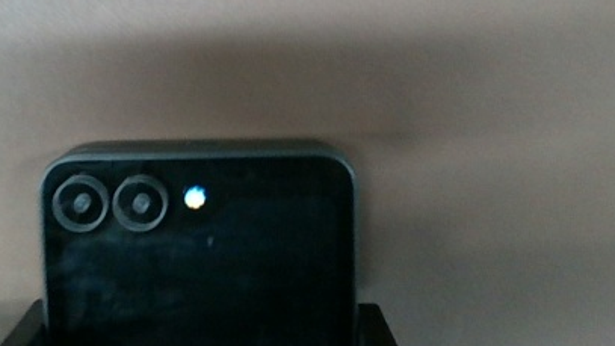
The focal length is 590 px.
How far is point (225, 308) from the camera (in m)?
0.137
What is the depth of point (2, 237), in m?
0.148
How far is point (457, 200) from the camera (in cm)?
15.3
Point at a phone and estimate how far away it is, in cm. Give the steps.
Position in the image: (200, 263)
Edge pixels: (46, 300), (354, 300)
Apparent size = 354 - 46 = 308 px
True size: about 7.2 cm
Depth = focal length * true size / apparent size = 590 * 7.2 / 308 = 13.8 cm
